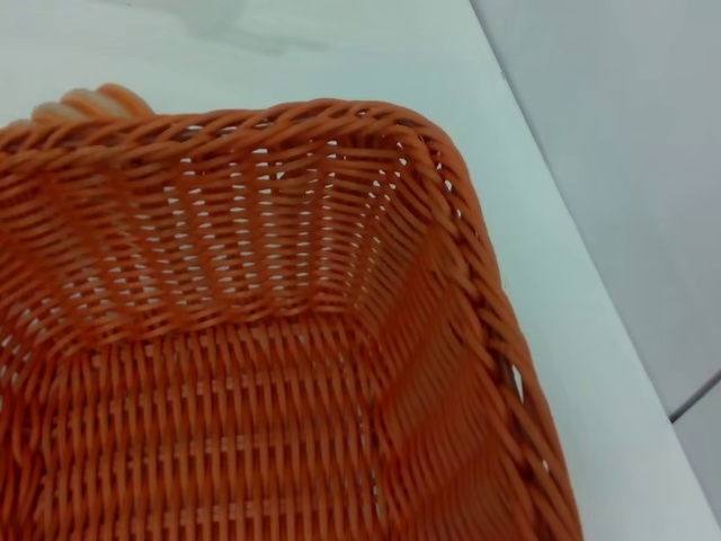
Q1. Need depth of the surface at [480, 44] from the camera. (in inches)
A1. 20.0

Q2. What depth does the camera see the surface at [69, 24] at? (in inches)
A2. 17.0

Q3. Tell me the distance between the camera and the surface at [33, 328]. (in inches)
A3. 10.5

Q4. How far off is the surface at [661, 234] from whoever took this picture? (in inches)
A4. 12.8

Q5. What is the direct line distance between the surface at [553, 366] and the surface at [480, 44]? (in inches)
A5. 10.9

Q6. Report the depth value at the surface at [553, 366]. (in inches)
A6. 13.1

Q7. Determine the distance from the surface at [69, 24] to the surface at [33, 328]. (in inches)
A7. 9.8

